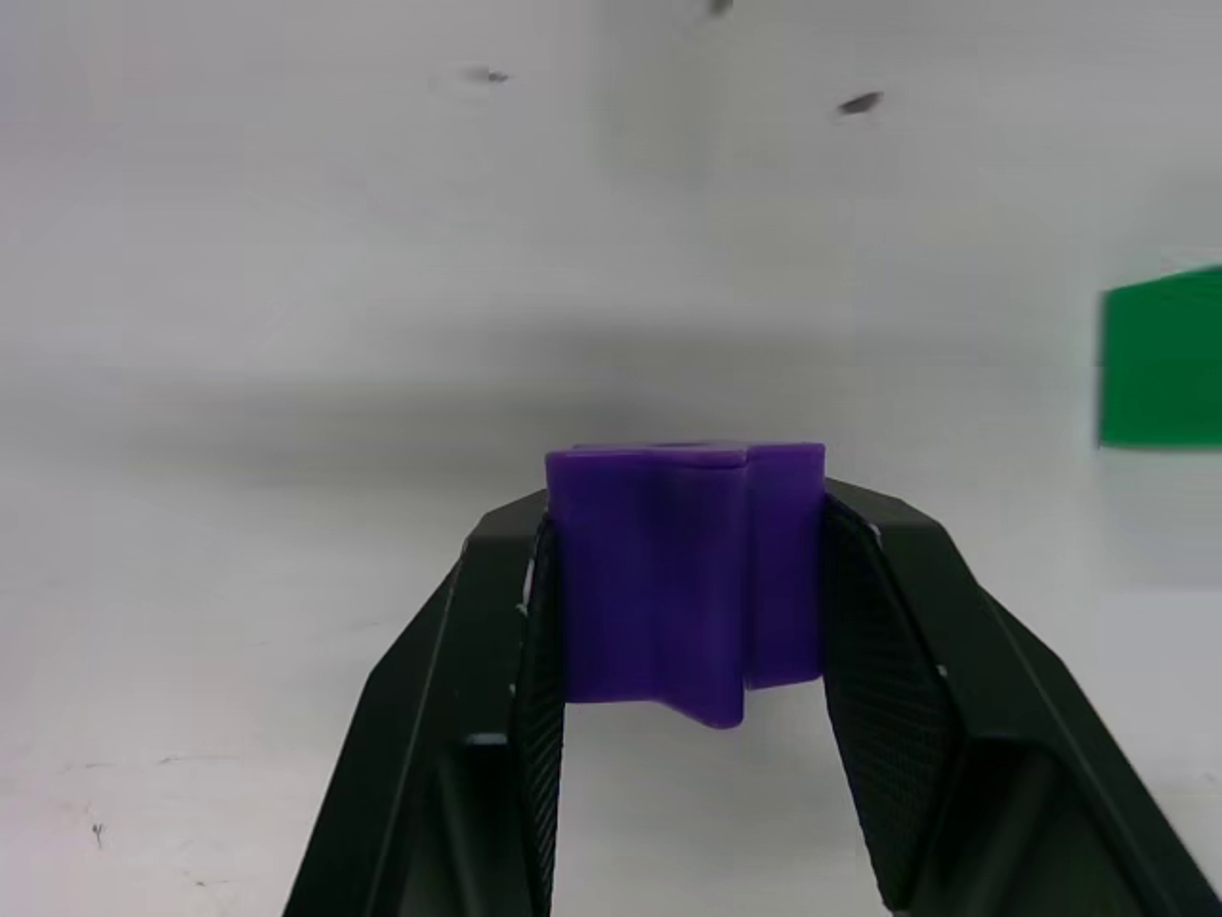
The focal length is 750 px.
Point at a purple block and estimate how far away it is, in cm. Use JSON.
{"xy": [690, 543], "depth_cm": 8.1}
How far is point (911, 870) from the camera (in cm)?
6.5
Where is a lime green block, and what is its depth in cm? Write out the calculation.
Pixel: (1159, 400)
Endpoints: (1160, 279), (1160, 446)
Size in the image = 446 - 279 = 167 px
Real size: about 3.0 cm
Distance from the camera = focal length * real size / size in the image = 750 * 3.0 / 167 = 13.5 cm
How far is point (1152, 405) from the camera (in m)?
0.13
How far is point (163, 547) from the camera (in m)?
0.11
